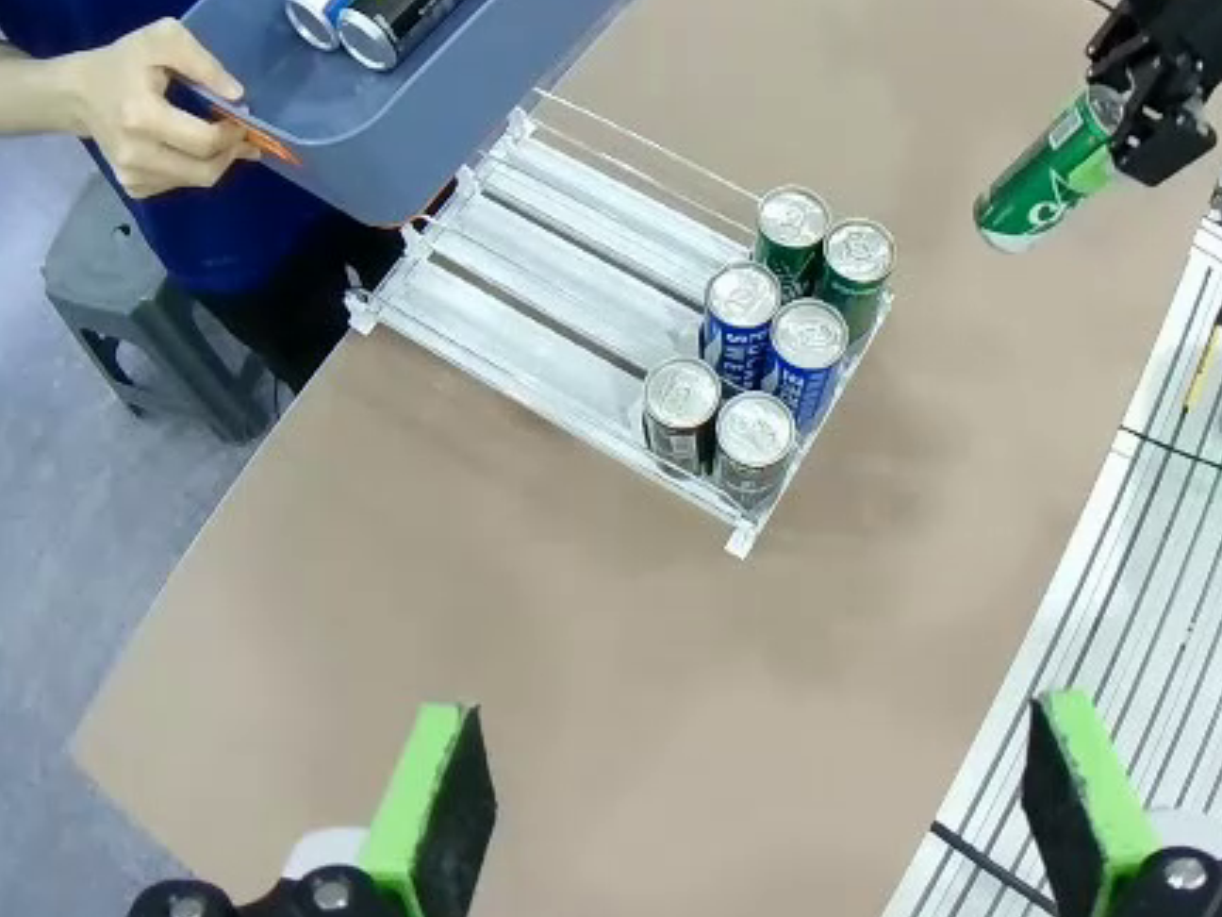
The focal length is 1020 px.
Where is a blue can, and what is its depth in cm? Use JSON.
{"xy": [807, 332], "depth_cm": 67.0}
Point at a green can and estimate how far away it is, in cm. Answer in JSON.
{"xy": [858, 247], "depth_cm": 70.2}
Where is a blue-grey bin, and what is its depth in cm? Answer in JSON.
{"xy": [374, 142], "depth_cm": 51.6}
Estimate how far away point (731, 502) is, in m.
0.750
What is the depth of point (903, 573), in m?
0.762
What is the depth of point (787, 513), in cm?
77.3
